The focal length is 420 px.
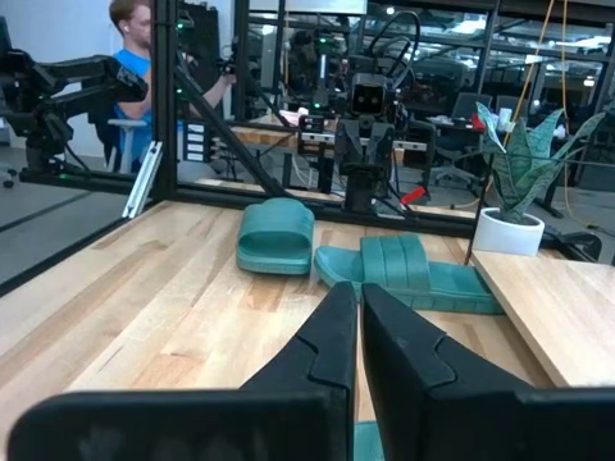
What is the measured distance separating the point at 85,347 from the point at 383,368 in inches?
14.14

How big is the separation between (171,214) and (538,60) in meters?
4.922

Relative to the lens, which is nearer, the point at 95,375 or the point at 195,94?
the point at 95,375

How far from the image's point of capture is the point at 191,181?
2.780 ft

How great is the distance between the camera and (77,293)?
452 millimetres

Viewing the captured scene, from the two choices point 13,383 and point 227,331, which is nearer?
point 13,383

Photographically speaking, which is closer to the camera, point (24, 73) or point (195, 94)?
point (195, 94)

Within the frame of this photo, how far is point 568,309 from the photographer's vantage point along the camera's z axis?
425 mm

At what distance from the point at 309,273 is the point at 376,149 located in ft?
0.622

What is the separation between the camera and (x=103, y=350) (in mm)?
370

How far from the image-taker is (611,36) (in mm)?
4272

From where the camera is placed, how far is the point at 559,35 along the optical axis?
4.318m

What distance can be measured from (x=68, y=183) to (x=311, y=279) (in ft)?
1.786

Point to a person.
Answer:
(139, 51)

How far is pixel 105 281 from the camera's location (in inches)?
19.08

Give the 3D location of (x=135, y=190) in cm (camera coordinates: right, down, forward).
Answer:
(-28.4, -6.7, 70.3)

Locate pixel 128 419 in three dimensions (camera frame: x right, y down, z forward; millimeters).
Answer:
(-15, 16, 36)

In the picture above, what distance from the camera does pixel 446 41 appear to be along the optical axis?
442.2cm
